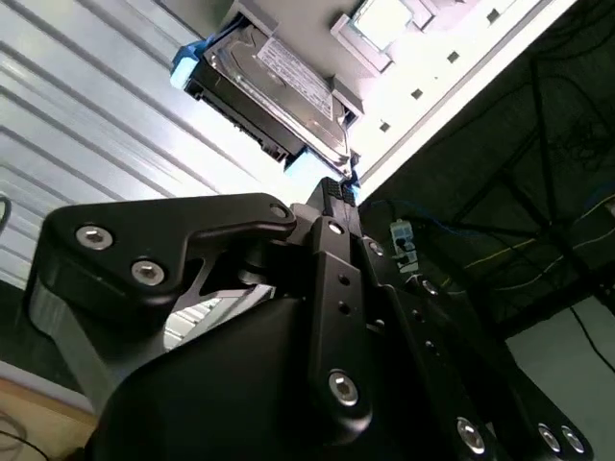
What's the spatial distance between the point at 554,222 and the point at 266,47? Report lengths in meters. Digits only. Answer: 1.017
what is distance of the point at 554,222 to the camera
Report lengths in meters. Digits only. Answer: 0.997
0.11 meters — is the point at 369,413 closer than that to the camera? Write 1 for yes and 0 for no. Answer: 1
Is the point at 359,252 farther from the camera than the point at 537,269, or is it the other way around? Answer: point at 537,269
